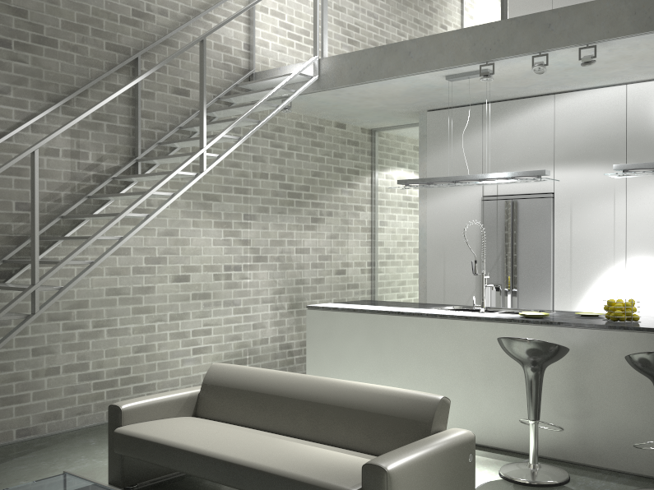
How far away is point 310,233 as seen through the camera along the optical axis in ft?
27.2

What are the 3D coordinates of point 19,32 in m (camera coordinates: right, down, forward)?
(-2.36, -1.63, 5.62)

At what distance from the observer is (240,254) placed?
744cm

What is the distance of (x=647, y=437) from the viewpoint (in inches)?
185

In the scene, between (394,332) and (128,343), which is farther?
(128,343)

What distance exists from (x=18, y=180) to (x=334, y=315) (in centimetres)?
277

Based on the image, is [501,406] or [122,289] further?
[122,289]

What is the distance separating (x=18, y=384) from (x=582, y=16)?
5.07 meters

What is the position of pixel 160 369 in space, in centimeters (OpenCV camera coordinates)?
(-152, 114, 664)

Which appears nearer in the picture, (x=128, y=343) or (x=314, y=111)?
(x=128, y=343)

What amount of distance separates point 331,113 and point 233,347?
2810 mm

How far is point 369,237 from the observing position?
9.19m

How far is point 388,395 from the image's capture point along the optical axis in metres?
4.00

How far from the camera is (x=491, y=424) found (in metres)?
5.40

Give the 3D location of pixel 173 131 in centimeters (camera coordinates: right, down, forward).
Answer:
(-141, -103, 668)

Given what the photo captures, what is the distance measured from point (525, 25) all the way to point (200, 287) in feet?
12.2

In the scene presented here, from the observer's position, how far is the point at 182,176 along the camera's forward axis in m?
5.89

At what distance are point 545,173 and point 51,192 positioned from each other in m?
3.94

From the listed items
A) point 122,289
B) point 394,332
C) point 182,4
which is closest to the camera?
point 394,332

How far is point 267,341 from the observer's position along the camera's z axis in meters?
7.74

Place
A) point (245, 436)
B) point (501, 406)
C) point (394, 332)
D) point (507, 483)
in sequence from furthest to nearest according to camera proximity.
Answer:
1. point (394, 332)
2. point (501, 406)
3. point (507, 483)
4. point (245, 436)

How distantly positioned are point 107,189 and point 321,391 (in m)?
2.99

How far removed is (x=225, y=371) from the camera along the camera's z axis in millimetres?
4820
